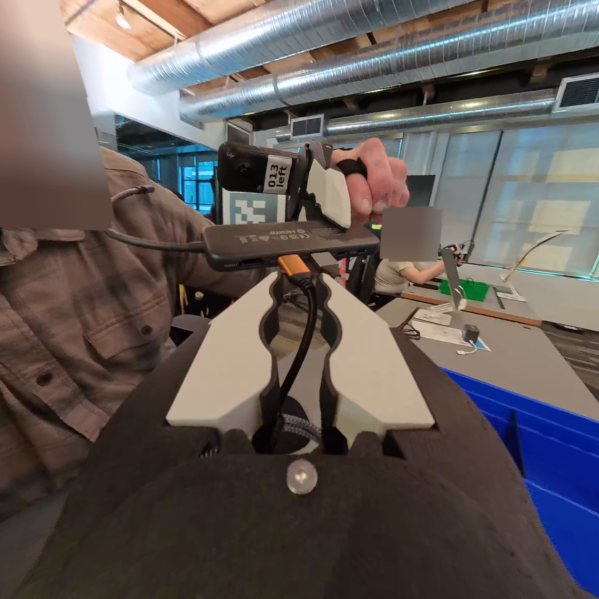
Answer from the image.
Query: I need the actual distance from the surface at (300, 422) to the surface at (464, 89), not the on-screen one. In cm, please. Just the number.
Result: 522.3
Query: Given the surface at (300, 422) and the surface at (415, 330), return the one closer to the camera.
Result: surface at (300, 422)
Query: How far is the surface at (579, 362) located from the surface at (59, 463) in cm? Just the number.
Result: 402.5
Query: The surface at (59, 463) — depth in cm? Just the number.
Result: 27.9
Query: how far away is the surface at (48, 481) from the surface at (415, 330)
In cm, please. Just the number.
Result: 117.4
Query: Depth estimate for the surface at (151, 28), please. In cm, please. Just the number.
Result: 330.1
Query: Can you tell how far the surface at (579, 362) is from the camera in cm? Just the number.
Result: 267.1
